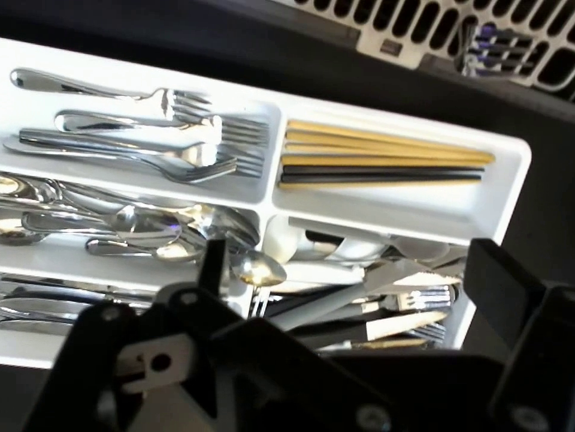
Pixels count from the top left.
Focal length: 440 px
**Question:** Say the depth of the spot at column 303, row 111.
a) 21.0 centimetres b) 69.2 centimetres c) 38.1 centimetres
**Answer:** c

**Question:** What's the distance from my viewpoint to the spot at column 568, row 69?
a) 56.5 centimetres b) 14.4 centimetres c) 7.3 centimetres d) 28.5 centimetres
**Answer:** d

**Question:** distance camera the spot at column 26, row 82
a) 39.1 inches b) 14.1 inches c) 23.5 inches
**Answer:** b

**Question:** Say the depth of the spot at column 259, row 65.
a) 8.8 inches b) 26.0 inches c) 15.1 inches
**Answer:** c

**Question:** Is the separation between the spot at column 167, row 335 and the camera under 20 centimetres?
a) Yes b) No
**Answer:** a

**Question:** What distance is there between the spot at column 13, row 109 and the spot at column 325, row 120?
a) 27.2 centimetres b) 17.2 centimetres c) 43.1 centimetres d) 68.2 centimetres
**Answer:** a

